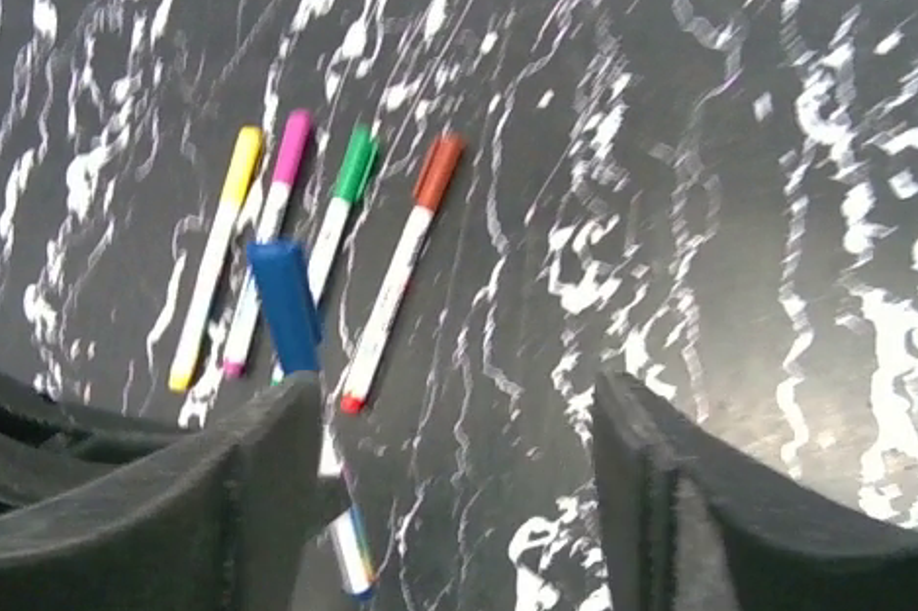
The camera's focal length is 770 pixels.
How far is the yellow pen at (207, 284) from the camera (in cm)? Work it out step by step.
Physical size ≈ 14.6 cm
Edges: (176, 393), (254, 128)
Size in the image = √((254 - 176)² + (393 - 128)²) = 276 px
Distance from the camera = focal length · physical size / size in the image = 770 · 14.6 / 276 = 40.7 cm
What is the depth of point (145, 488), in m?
0.086
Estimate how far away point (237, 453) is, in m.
0.097
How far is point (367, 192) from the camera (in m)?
0.395
